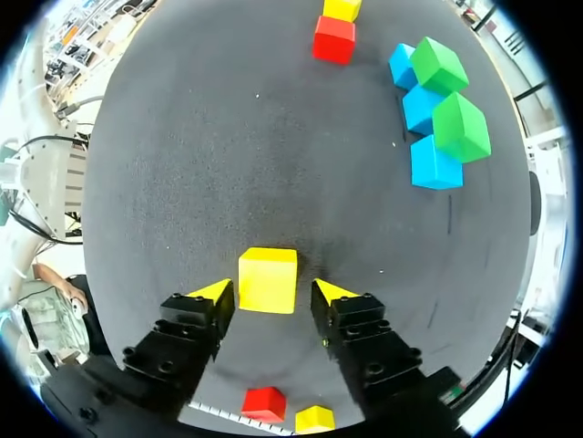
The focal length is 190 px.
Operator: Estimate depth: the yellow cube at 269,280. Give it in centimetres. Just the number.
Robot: 9.1
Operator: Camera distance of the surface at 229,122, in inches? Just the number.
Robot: 4.8
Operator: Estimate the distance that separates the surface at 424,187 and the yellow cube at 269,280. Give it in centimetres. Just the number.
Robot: 12.4
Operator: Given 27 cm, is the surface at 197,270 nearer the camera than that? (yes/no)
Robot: Yes
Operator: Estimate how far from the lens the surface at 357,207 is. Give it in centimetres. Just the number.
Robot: 11.6
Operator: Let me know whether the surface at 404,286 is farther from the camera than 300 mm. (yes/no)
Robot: No
